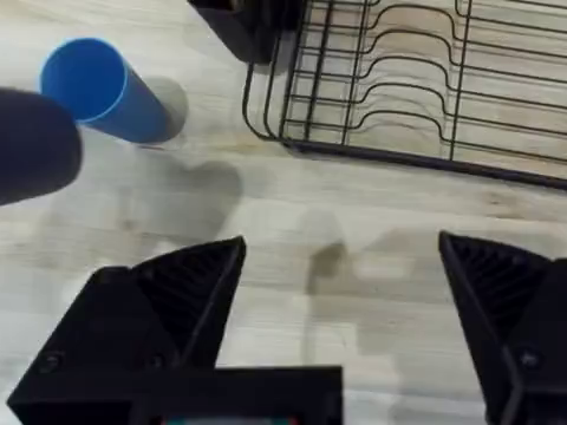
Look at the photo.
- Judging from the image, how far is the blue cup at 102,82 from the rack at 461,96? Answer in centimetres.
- 36 cm
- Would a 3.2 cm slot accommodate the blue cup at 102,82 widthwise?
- No
